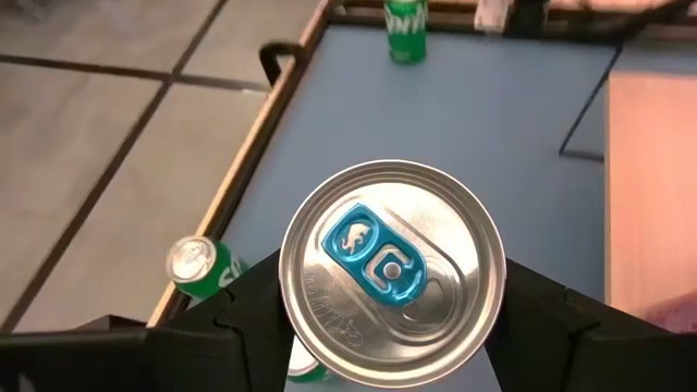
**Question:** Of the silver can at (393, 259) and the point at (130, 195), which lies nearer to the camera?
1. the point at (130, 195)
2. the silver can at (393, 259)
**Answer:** 2

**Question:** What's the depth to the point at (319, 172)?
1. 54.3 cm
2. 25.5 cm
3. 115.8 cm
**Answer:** 1

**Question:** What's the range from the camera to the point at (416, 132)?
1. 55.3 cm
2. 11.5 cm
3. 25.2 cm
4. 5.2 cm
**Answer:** 1

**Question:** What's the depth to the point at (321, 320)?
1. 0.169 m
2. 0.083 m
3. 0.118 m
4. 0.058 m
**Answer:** 2

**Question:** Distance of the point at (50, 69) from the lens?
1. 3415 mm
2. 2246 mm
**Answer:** 2

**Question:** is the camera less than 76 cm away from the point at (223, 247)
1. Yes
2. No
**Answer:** 1

